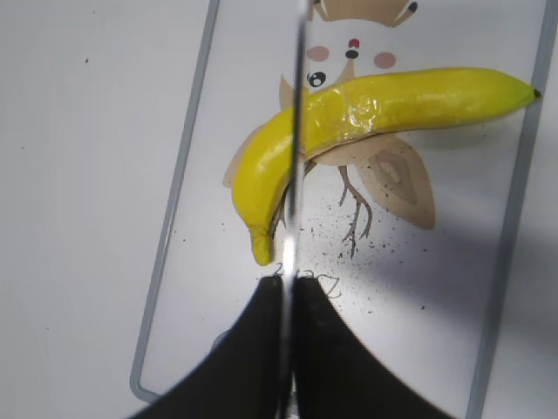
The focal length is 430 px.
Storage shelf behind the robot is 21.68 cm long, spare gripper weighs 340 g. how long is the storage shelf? 21.68 cm
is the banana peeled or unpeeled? It's unpeeled.
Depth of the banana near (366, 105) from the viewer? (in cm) 24
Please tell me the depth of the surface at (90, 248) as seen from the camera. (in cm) 33
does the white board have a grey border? Yes, it does.
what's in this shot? A yellow banana lies on a white board with a grey edge and a cartoon animal print, with a long thin blurry object held in front of the camera.
